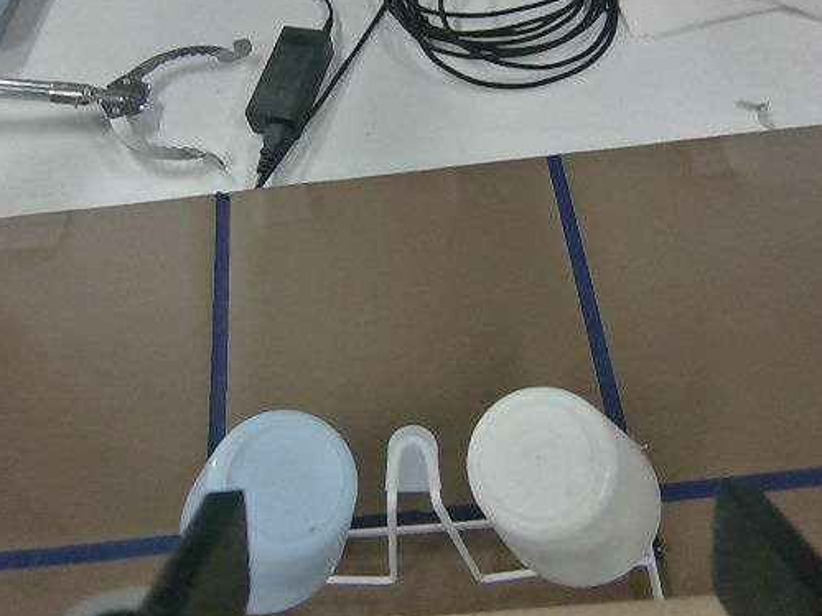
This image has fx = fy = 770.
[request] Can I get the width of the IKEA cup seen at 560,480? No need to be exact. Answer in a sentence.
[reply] It's about 6 cm across.
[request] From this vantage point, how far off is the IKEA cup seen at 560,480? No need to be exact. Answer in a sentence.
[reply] The camera is 29 cm from the IKEA cup seen at 560,480.
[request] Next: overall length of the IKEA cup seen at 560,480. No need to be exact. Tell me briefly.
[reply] 9 cm end to end.
